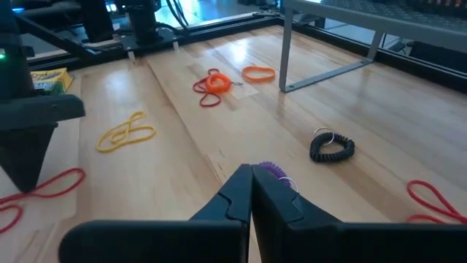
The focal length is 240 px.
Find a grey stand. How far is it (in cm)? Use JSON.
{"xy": [286, 88], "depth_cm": 38.4}
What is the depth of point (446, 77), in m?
0.37
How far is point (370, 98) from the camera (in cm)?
35.3
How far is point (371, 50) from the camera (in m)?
0.44
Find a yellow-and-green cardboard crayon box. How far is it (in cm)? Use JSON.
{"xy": [52, 80], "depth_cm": 42.0}
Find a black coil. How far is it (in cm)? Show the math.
Pixel: (334, 157)
Edge pixels: (310, 147), (354, 147)
Apparent span = 354 − 310 = 44 px
Physical span ≈ 4.7 cm
Depth = focal length × physical span ÷ apparent span = 240 × 4.7 ÷ 44 = 25.6 cm
